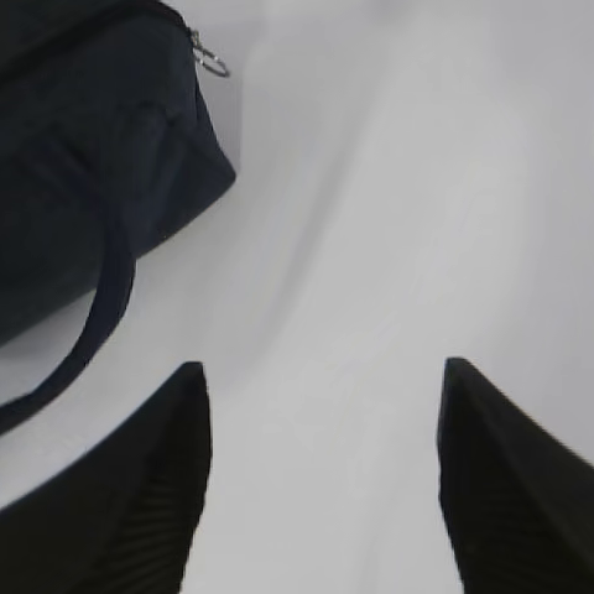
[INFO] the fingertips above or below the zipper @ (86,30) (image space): below
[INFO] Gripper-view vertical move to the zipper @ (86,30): up
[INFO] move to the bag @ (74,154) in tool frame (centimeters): 10.7 left / 0.9 up / 17.6 forward
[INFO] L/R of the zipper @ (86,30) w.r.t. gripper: left
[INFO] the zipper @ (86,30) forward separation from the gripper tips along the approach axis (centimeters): 19.8
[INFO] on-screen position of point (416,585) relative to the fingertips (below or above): below
